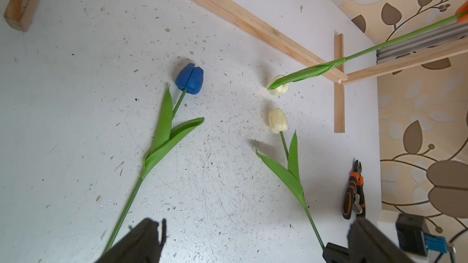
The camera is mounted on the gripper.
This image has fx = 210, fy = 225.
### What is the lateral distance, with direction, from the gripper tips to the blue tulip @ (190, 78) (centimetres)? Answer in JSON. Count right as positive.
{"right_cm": -9.3}

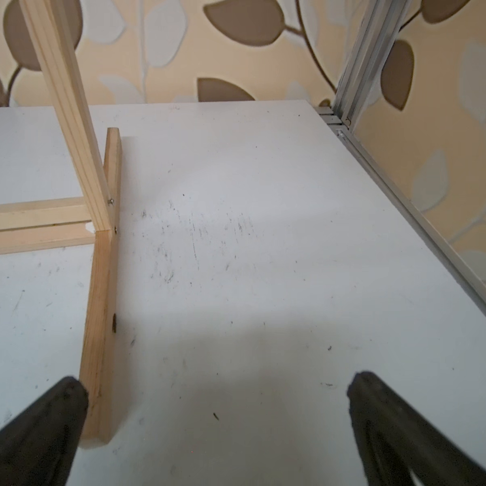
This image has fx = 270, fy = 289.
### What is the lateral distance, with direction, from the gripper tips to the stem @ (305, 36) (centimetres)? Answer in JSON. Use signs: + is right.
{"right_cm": 11.8}

